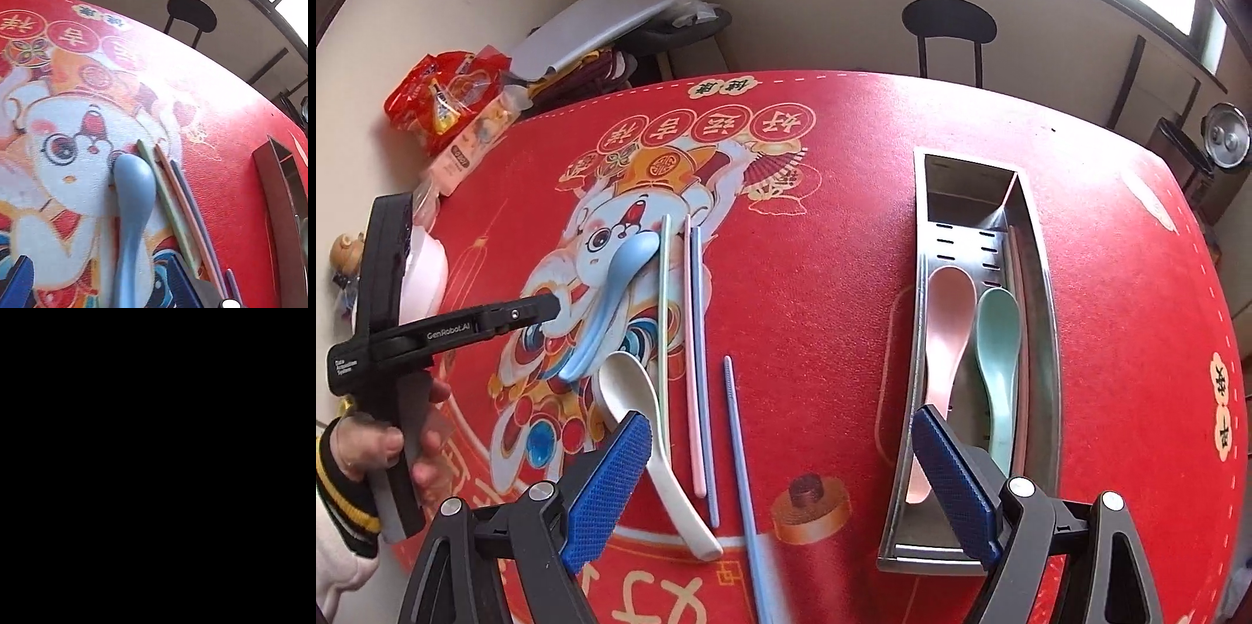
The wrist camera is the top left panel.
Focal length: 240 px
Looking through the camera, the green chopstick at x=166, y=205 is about 204 mm away.
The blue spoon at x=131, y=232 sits 164 mm from the camera.
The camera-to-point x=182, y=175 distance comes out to 230 mm.
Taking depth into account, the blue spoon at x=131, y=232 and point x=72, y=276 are 51 mm apart.
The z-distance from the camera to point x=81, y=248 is 147 mm.
